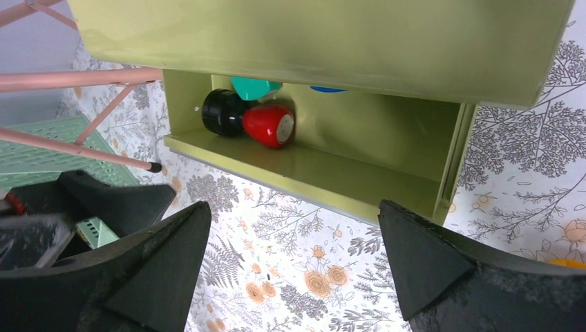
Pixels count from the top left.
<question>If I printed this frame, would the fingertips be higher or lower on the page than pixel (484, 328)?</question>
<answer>Higher.</answer>
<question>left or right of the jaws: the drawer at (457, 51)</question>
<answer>Right.</answer>
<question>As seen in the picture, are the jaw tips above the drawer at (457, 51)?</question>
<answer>No.</answer>
